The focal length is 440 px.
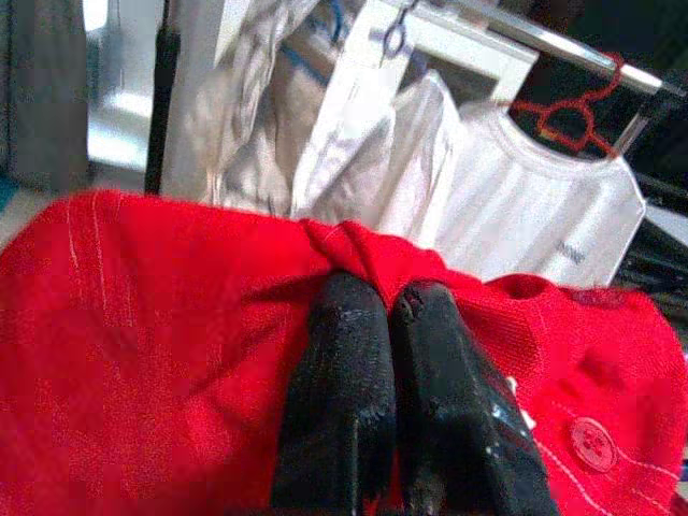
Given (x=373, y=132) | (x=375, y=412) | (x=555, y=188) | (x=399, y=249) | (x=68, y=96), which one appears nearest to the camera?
(x=375, y=412)

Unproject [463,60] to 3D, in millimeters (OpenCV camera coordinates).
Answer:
(259, -444, 967)

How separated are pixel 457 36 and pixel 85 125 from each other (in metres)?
0.949

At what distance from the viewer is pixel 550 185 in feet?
2.212

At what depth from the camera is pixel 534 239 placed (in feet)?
2.286

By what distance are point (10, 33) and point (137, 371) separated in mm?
1237

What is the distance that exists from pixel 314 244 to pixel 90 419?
69 millimetres

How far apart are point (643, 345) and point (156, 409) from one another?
0.128m

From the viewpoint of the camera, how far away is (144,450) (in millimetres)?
100

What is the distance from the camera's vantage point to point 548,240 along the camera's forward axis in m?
0.688

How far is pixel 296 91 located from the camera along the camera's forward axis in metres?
0.568

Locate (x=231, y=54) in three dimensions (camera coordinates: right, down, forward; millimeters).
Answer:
(-172, -300, 631)

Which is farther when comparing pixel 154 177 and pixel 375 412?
pixel 154 177

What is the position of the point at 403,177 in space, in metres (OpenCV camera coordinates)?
(0.069, -0.100, 0.544)

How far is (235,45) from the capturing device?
62.7 centimetres

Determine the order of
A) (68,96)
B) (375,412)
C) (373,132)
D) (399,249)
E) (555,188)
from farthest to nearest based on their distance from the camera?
1. (68,96)
2. (555,188)
3. (373,132)
4. (399,249)
5. (375,412)

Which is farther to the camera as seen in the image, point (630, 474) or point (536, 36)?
point (536, 36)

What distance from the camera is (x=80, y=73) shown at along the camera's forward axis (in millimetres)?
1039

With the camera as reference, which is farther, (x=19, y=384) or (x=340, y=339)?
(x=19, y=384)

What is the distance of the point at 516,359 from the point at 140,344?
3.48 inches

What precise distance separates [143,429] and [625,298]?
0.137 m

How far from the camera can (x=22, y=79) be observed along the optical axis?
1.009 metres

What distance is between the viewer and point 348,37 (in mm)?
495
